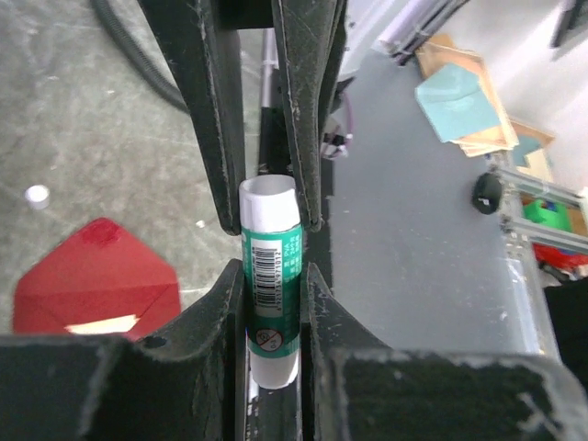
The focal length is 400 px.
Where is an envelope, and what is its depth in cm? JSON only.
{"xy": [460, 112], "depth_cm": 85.5}
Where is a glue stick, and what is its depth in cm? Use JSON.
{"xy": [268, 192], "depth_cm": 11.6}
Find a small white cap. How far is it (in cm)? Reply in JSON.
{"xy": [38, 192], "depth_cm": 42.7}
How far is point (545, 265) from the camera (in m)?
1.049
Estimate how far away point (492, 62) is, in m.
1.127
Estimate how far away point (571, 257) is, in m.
1.035
